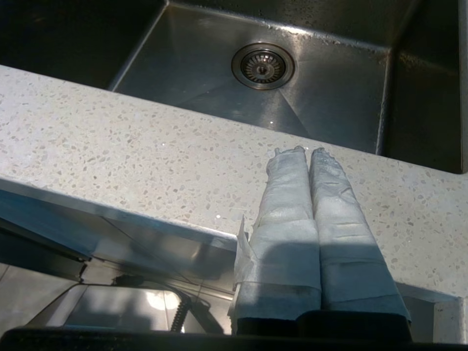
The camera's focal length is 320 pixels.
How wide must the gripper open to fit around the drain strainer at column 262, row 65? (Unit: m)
0.122 m
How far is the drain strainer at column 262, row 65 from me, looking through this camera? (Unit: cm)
62.2 cm
